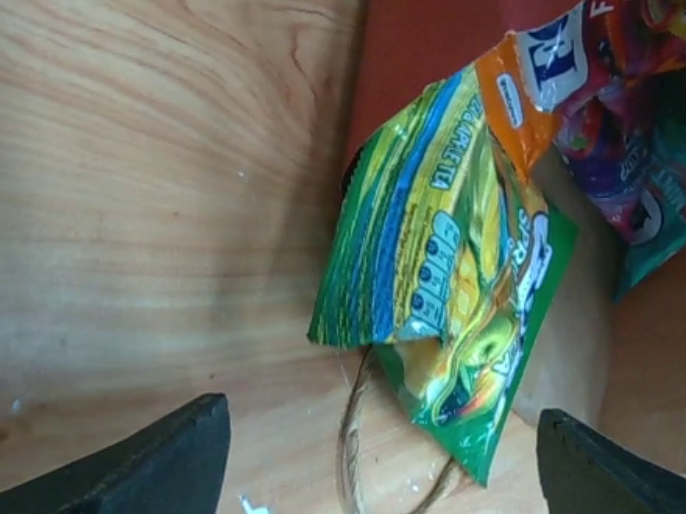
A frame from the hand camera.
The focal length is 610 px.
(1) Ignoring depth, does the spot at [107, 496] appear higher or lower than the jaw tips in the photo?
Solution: lower
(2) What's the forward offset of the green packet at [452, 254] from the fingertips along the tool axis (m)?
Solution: about 0.046 m
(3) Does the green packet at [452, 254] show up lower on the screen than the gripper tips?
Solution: no
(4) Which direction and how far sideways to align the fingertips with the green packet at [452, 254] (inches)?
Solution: right by 0.7 in
